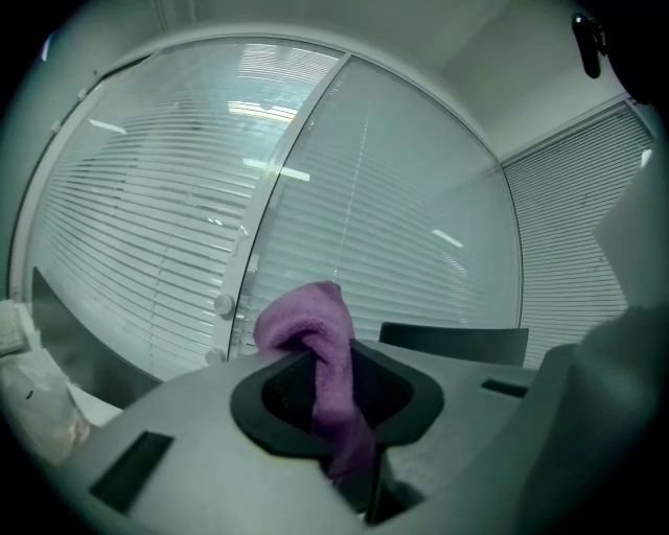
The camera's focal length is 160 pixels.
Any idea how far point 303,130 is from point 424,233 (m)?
about 0.416 m
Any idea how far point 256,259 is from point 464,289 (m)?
about 0.600 m
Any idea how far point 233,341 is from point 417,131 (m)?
about 0.854 m
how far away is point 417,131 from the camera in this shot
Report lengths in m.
about 0.460 m
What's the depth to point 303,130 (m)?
about 0.320 m
